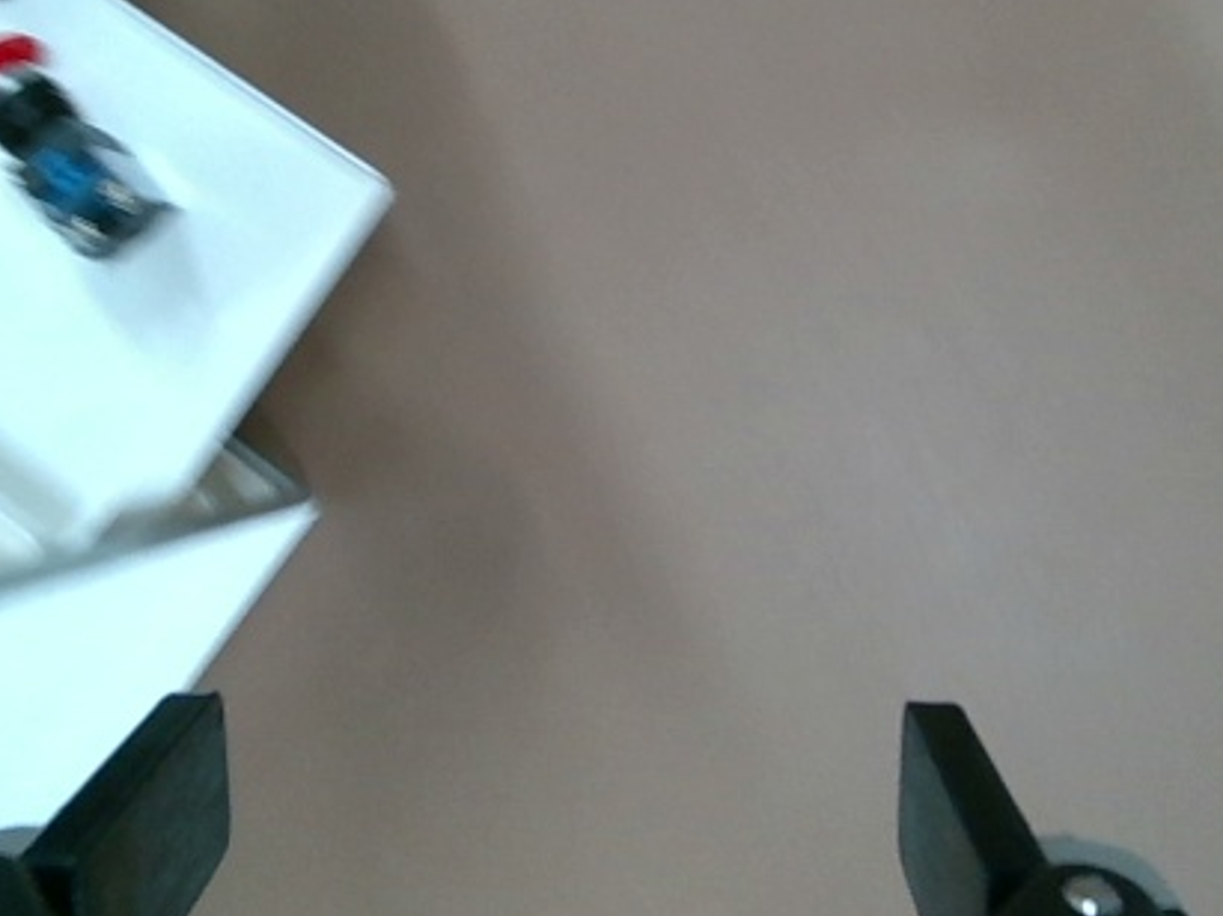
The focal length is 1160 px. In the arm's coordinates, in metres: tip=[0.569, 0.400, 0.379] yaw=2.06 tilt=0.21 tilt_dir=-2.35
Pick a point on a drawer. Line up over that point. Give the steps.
Drawer: pixel (197, 307)
Spot straight below the gripper: (674, 506)
Error right in the image ≈ -0.165 m
Error up in the image ≈ 0.086 m
Image right, in the arm's axes = (cos(yaw), sin(yaw)) = (cos(2.06), sin(2.06)) = (-0.470, 0.883)
Image up, in the arm's axes = (-sin(yaw), cos(yaw)) = (-0.883, -0.470)
Move = error right × image right + error up × image up = -0.165 × (-0.470, 0.883) + 0.086 × (-0.883, -0.470) = (0.002, -0.186) m
New position = tip + move = (0.569, 0.400) + (0.002, -0.186) = (0.571, 0.214) m
Length of the move = √(0.002² + (-0.186)²) = 0.186 m
Lined up before moving (within 0.02 m)? 0.186 ≥ 0.02, so no
